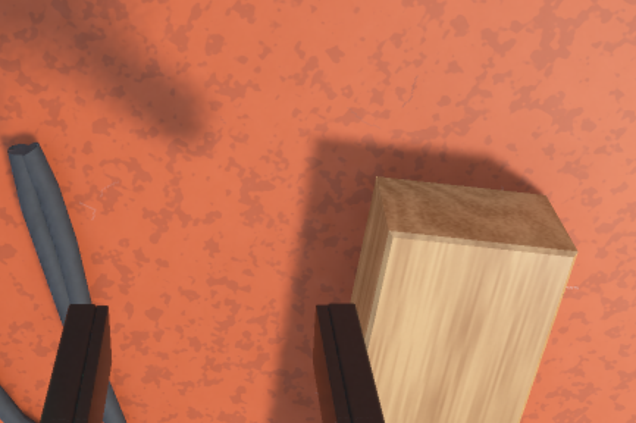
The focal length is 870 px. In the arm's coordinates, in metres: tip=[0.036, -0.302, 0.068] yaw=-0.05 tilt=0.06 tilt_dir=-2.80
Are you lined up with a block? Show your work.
Block: at (456, 325)
Spot straight below the gripper: (224, 196)
Error right in the image ≈ 0.054 m
Error up in the image ≈ -0.016 m
Image right, in the arm's axes = (cos(yaw), sin(yaw)) = (cos(-0.05), sin(-0.05)) = (0.999, -0.050)
Image up, in the arm's axes = (-sin(yaw), cos(yaw)) = (0.050, 0.999)
Move = error right × image right + error up × image up = 0.054 × (0.999, -0.050) + (-0.016) × (0.050, 0.999) = (0.053, -0.019) m
Goal = tip + move = (0.036, -0.302) + (0.053, -0.019) = (0.089, -0.321) m
Length of the move = √(0.053² + (-0.019)²) = 0.056 m
Lined up (within 0.02 m)? 0.056 ≥ 0.02, so no
